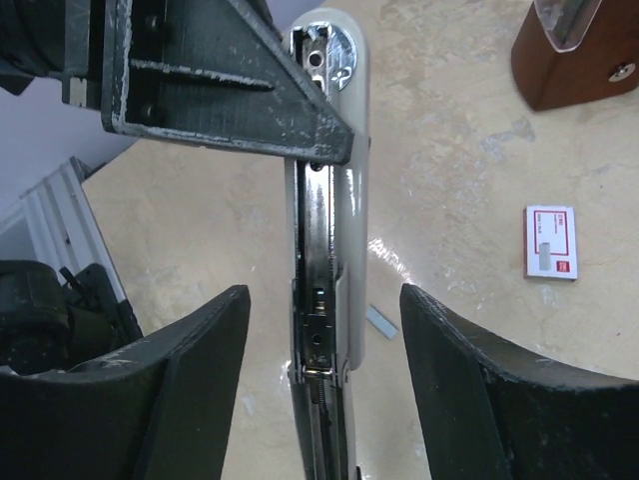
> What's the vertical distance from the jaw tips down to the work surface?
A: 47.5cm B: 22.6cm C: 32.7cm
B
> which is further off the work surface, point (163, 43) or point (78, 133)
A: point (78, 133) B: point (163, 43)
B
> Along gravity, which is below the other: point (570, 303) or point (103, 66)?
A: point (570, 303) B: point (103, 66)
A
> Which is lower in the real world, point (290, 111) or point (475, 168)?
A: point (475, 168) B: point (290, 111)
A
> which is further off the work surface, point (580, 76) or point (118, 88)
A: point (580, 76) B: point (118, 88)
B
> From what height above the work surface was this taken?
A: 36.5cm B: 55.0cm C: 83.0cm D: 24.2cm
A
